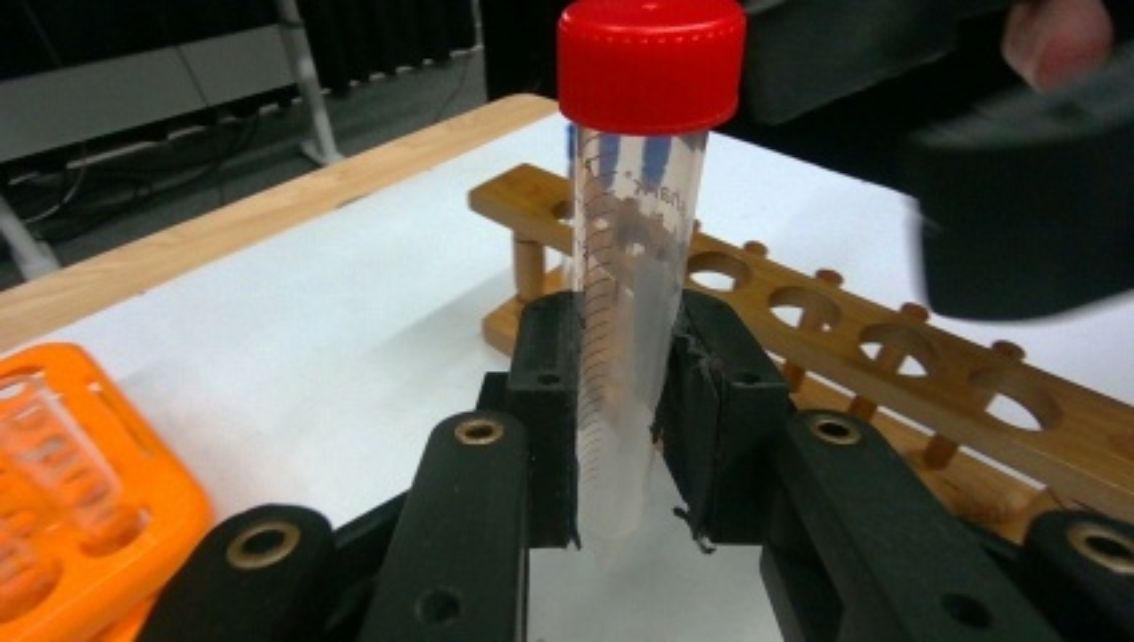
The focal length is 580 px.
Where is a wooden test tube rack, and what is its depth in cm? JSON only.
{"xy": [1073, 456], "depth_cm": 14.3}
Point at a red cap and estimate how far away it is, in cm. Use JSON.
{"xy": [651, 52], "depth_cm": 5.6}
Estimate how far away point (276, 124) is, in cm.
196.7
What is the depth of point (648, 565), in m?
0.21
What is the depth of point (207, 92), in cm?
147.3
